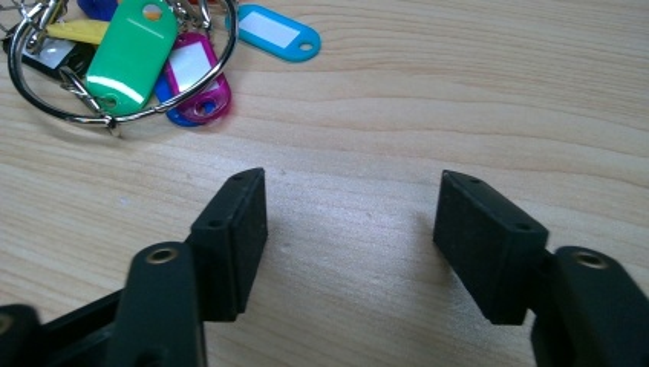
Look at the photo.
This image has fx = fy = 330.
What is the depth value of pixel <20, 274>? Report lengths in cm. about 10 centimetres
Estimate the camera's range to pixel <28, 230>. Report lengths in cm. about 11 centimetres
Is the camera more than 8.5 centimetres away from pixel <440, 263>? Return a boolean. true
What's the camera's distance to pixel <34, 211>? Report lengths in cm. about 11 centimetres
is the camera less than 20 centimetres away from pixel <430, 303>
Return a boolean. true
the depth at pixel <319, 271>? Report lengths in cm. about 10 centimetres
Depth estimate for pixel <306, 324>, please. Report lengths in cm. about 10 centimetres
